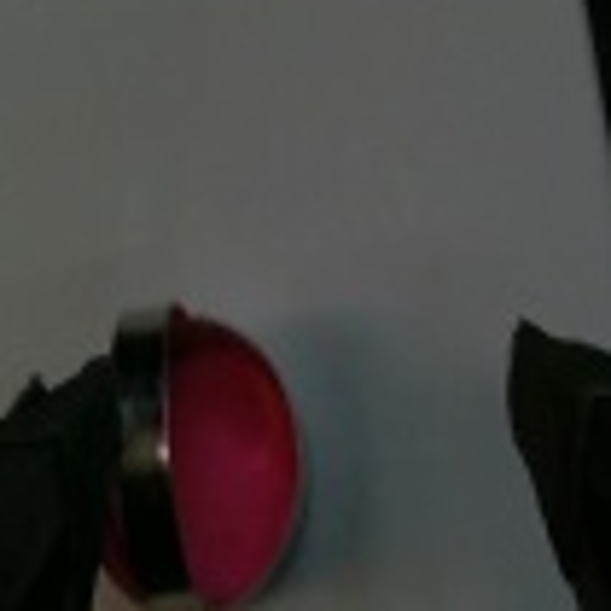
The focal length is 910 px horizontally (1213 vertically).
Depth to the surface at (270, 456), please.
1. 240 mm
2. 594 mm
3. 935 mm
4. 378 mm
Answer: 1.
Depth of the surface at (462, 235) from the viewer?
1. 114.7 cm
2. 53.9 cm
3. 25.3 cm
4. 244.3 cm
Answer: 3.
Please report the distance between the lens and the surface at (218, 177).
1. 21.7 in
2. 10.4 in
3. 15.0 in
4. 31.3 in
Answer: 2.
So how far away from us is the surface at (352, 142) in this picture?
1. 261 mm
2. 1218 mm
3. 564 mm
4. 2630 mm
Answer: 1.
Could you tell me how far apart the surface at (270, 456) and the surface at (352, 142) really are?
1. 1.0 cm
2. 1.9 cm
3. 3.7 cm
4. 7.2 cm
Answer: 4.
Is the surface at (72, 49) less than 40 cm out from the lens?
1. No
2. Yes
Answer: 2.
